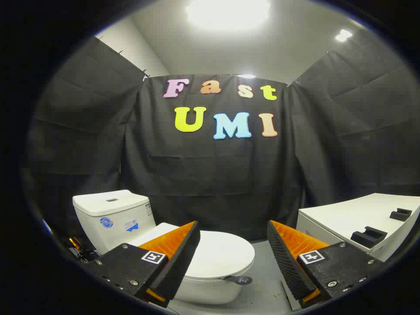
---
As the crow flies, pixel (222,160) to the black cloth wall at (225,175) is 146 mm.
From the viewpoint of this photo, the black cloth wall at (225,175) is 1204 mm away.
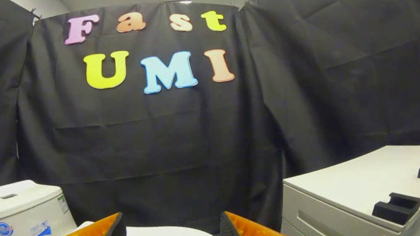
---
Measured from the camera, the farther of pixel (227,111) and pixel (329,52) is pixel (227,111).
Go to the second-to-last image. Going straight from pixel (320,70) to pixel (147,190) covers 2103 mm.
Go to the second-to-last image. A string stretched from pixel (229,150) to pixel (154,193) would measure 787 mm.
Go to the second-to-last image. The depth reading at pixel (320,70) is 838 mm.
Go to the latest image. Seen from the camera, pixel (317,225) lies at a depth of 297 mm.
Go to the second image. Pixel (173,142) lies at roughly 1165 mm from the camera.
